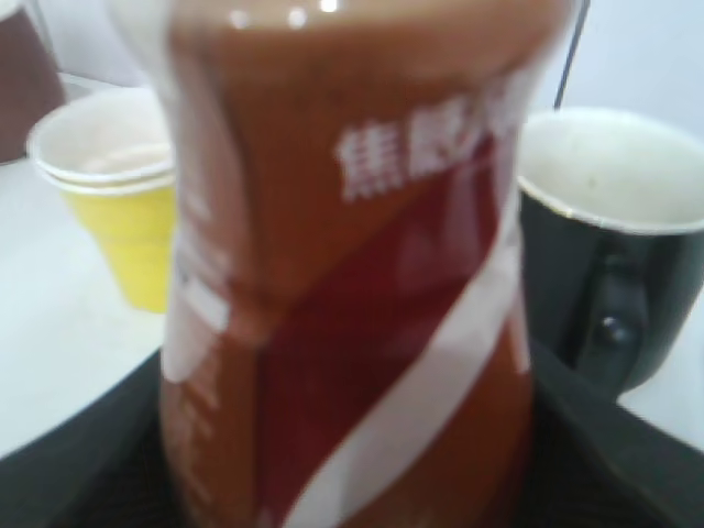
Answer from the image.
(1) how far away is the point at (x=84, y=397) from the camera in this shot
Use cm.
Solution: Roughly 27.3 cm.
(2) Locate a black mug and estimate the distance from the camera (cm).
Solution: (x=611, y=243), 17.5 cm
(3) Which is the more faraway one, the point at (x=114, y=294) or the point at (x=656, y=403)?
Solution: The point at (x=114, y=294).
